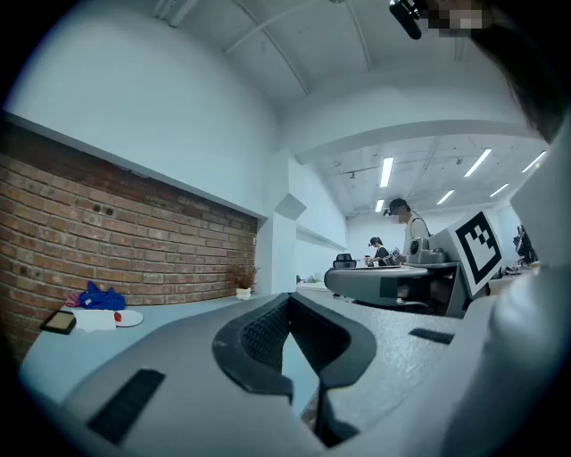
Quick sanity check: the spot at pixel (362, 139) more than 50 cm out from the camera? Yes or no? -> yes
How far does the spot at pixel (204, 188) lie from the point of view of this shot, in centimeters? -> Roughly 72.2 cm from the viewpoint.
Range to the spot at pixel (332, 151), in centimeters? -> 127.6 cm.
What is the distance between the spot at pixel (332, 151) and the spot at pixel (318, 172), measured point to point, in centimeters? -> 170.7 cm or so.
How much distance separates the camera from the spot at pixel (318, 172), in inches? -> 114.4 in or so.
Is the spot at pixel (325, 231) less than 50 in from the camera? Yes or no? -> no
